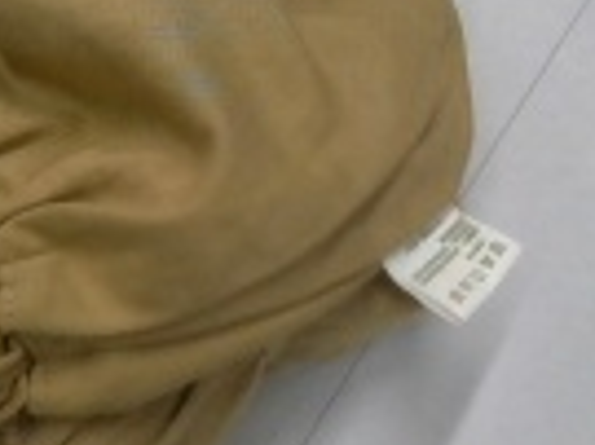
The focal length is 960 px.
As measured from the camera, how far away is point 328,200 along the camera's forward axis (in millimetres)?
159

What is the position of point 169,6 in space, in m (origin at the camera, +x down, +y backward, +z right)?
(-0.036, -0.160, -0.021)

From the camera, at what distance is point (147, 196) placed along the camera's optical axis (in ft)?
0.49

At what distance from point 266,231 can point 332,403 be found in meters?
0.06

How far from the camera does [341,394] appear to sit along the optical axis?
203 mm

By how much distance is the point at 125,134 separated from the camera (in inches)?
6.49

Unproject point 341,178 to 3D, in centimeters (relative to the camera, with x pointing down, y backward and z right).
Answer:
(-0.7, -16.3, 0.7)

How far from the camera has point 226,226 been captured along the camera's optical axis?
14.7cm

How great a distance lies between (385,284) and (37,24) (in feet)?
0.25

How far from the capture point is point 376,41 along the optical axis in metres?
0.18

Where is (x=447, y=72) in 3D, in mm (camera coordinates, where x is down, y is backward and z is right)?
(-30, -193, 30)

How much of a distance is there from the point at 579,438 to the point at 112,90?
0.12 meters

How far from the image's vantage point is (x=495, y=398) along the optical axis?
0.21 meters

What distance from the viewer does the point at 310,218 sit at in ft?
0.51

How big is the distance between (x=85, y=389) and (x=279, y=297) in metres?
0.03

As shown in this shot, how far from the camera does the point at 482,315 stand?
21.6 cm

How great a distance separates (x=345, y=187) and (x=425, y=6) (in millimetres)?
56

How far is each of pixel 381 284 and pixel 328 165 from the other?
0.090 feet
